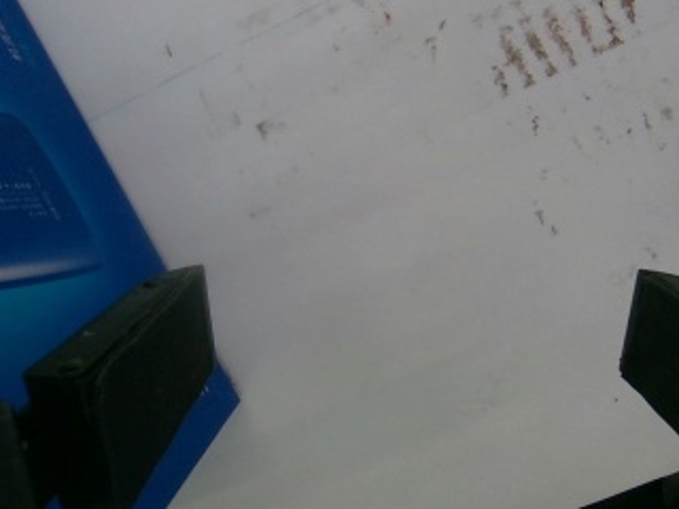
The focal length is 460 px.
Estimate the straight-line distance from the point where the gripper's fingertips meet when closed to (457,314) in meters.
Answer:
0.134

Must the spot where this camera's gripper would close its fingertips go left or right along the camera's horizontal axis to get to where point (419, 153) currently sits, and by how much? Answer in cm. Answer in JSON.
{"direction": "right", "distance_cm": 2.2}

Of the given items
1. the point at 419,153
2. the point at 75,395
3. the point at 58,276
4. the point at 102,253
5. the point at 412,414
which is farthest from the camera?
the point at 412,414

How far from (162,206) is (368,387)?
0.469ft

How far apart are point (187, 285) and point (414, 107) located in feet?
0.540

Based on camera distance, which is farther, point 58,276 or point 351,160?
point 351,160

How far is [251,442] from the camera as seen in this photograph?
26.0 cm

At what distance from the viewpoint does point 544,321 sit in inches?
9.18

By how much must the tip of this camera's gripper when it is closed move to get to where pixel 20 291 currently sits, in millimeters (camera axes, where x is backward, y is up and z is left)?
(-42, -4, 120)

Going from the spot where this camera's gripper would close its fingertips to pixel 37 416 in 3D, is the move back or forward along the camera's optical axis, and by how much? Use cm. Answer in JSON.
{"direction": "back", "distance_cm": 4.8}

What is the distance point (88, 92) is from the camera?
236 mm

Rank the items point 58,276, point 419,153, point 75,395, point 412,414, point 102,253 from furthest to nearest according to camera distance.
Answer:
1. point 412,414
2. point 419,153
3. point 102,253
4. point 58,276
5. point 75,395

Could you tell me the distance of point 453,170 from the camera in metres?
0.225

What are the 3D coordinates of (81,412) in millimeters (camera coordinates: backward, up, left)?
(-64, -21, 35)

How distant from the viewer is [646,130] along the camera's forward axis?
0.213m

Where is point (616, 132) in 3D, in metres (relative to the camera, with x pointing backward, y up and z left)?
(-0.215, 0.059, -0.135)

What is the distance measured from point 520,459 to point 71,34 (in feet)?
1.048

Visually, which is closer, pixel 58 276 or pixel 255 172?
pixel 58 276

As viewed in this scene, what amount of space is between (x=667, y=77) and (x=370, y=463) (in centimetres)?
24.9

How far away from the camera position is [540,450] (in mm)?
245

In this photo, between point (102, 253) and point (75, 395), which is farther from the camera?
point (102, 253)

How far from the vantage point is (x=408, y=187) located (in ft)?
0.750

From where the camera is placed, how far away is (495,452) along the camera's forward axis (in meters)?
0.248

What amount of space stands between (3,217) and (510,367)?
0.753 ft

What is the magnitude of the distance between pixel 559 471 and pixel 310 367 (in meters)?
0.149

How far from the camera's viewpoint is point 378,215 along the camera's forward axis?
23.2 cm

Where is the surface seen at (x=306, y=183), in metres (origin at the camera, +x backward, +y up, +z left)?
(-0.233, 0.036, 0.016)
